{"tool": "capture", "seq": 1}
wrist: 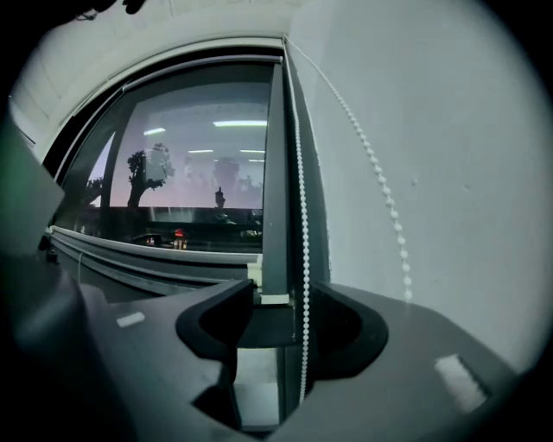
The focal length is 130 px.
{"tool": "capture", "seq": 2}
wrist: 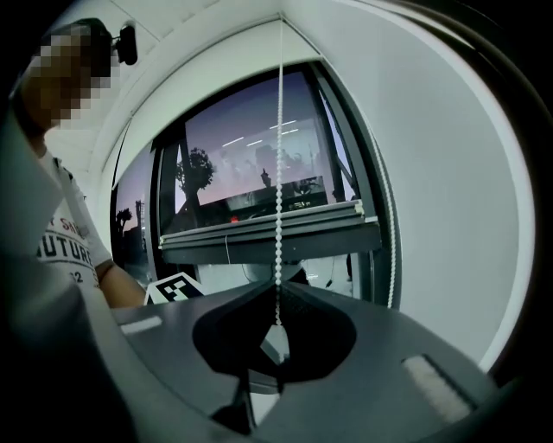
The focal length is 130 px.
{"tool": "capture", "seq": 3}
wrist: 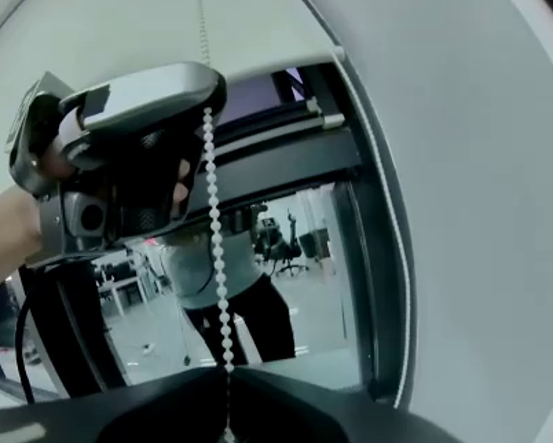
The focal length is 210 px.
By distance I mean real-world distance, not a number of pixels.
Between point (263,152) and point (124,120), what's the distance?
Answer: 27.2 centimeters
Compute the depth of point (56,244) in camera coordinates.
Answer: 8.8 centimeters
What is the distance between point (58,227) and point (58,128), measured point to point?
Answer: 6.8 centimeters
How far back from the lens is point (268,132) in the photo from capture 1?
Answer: 20.2 centimeters
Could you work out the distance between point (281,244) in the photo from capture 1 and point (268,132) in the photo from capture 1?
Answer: 18.7 centimeters
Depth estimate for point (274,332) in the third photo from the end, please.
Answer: 13.9 centimeters
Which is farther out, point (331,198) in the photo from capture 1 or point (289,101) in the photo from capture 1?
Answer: point (289,101) in the photo from capture 1
